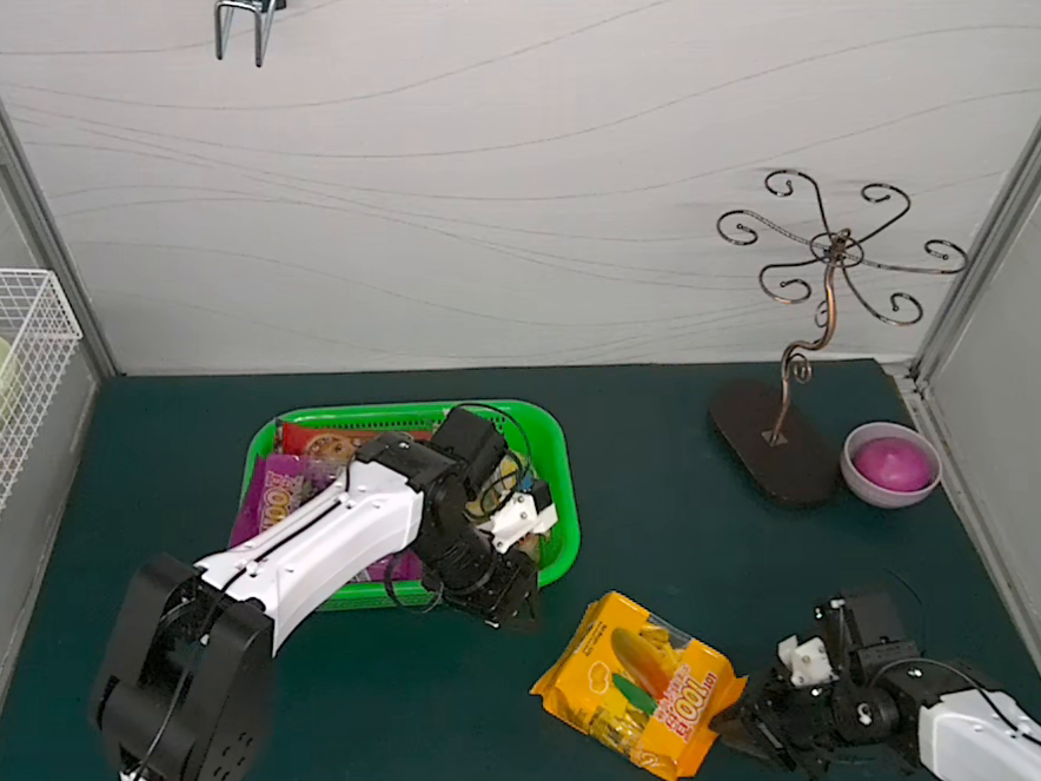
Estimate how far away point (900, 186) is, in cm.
96.6
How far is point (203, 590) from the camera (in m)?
0.53
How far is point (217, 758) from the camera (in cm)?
49.5
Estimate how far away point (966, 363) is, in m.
1.21
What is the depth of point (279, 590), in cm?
52.5
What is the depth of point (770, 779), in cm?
79.2
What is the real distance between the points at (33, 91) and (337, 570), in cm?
71.7
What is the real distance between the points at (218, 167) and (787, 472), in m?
0.80
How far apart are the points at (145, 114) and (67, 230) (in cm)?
21.0
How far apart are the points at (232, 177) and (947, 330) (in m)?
0.97
